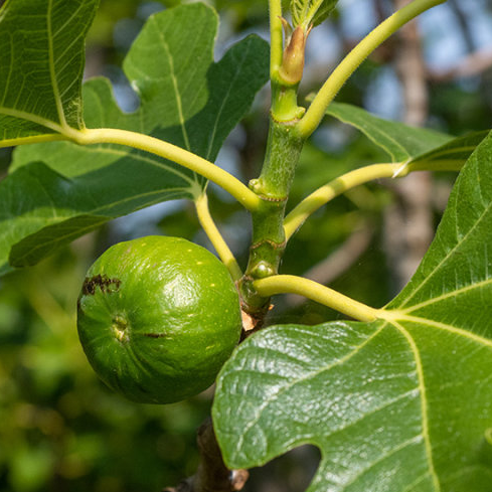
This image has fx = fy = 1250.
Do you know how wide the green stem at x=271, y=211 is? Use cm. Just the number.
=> 0.7
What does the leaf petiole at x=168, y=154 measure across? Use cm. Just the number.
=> 0.4
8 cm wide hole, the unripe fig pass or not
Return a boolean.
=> true
